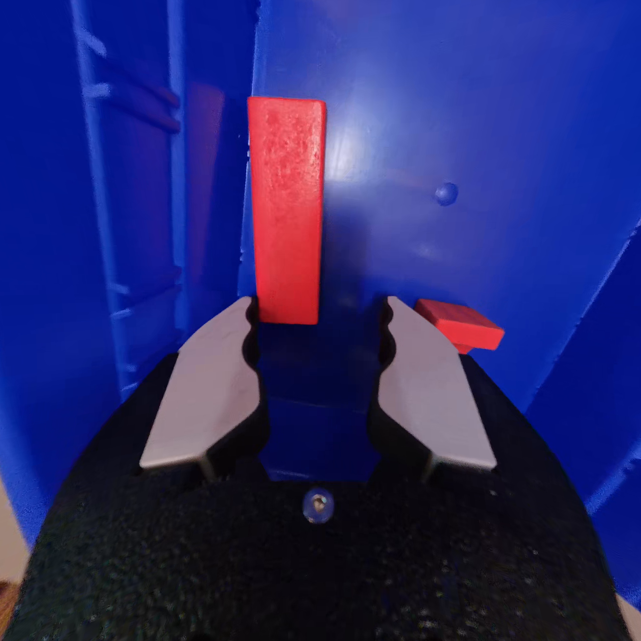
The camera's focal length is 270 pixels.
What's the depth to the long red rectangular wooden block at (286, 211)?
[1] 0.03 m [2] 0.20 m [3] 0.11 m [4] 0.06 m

[3] 0.11 m

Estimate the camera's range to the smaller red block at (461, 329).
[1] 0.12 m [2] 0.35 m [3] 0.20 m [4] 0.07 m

[1] 0.12 m

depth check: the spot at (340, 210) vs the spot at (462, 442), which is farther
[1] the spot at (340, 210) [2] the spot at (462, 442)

[1] the spot at (340, 210)

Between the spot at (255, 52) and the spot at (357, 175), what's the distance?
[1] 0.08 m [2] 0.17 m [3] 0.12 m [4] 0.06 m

[4] 0.06 m

